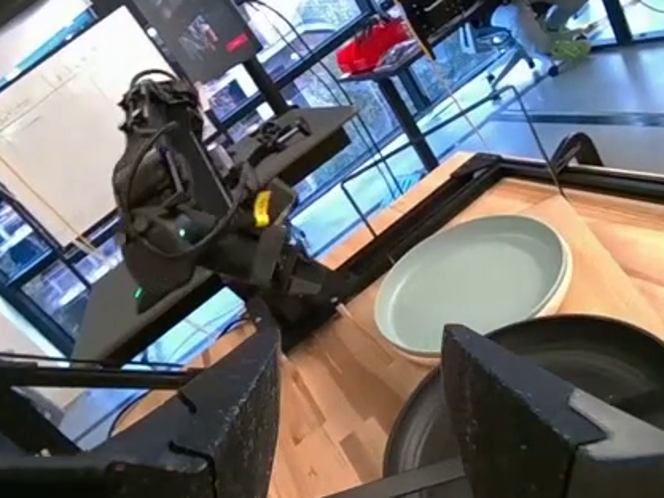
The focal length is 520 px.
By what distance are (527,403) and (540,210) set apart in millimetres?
538

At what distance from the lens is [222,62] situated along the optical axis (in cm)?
114.5

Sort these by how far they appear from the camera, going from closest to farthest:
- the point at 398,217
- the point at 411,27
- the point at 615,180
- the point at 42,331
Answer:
the point at 615,180 < the point at 398,217 < the point at 411,27 < the point at 42,331

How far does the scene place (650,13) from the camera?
128.29 inches

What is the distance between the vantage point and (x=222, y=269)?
0.53 m

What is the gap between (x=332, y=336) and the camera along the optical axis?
69.3cm

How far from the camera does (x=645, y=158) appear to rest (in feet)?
7.12

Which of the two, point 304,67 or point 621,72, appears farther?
point 304,67

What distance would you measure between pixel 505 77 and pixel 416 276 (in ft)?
11.34

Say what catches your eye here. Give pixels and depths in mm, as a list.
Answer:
- dark plate (604, 355): 346 mm

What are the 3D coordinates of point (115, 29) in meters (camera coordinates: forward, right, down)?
(3.065, -1.294, -1.309)

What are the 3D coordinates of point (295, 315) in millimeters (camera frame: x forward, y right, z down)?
(735, -52, 96)

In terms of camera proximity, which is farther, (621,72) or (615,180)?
(621,72)

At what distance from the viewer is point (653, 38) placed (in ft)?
9.96

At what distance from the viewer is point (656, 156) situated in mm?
2132

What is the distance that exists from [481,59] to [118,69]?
236.5 cm

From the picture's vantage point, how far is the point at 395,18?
103.01 inches

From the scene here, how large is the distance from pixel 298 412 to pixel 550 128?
2.74 metres
